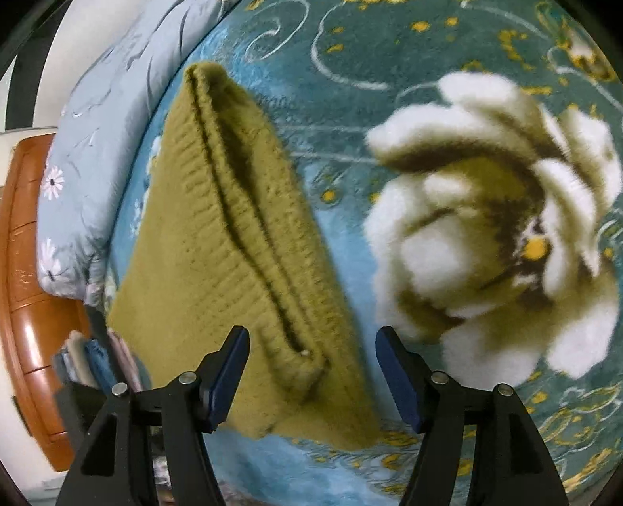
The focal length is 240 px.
**Is the gap between the camera and pixel [198, 148] smaller than 6 centimetres?
A. Yes
B. No**
B

**distance camera pixel [283, 56]
A. 12.8 centimetres
B. 19.0 centimetres**
A

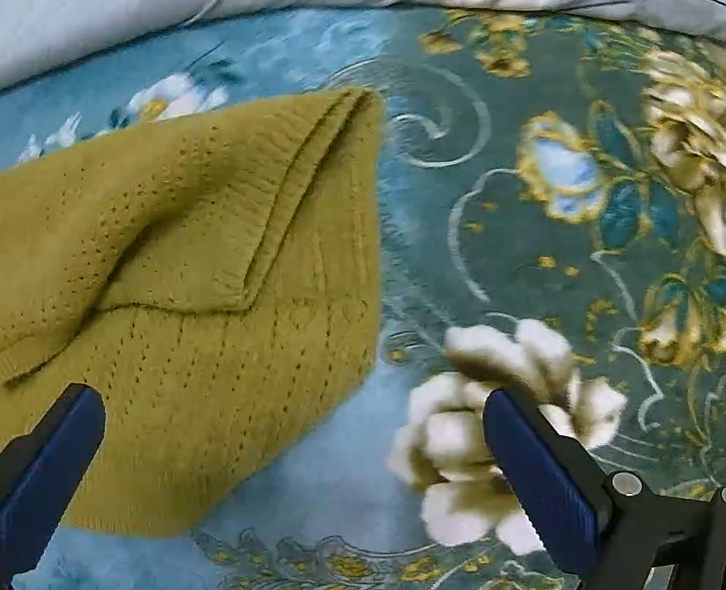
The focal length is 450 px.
**Is the gap between the camera and pixel [645, 419] smaller than 10 centimetres?
A. Yes
B. No**
B

**distance camera pixel [418, 301]
A. 13.8 centimetres
B. 29.7 centimetres**
B

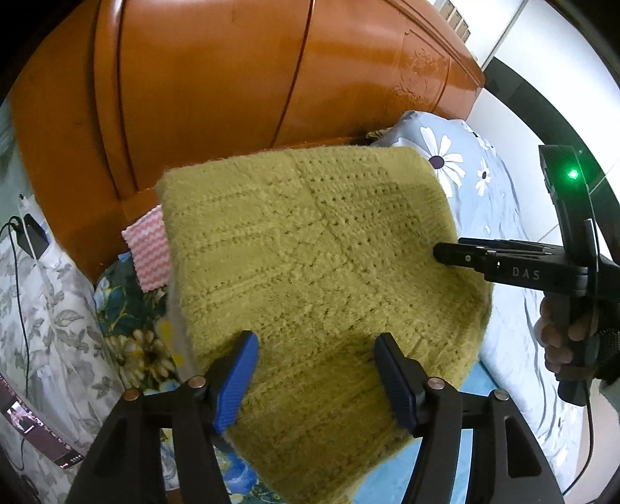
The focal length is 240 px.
**Is the gap between the camera and pixel [231, 89] smaller than 20 centimetres?
A. No
B. Yes**
A

**distance camera pixel [144, 325]
A. 11.7 centimetres
B. 7.4 centimetres
C. 29.6 centimetres
D. 18.6 centimetres**
C

